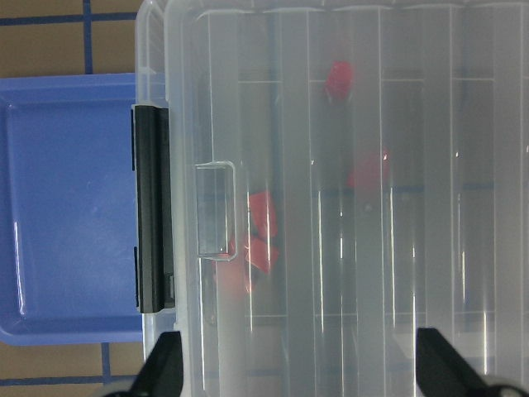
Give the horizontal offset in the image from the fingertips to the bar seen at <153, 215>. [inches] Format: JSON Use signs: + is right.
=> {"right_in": -4.2}
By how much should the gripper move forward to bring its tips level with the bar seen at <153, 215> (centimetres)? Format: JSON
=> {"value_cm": 16.1}
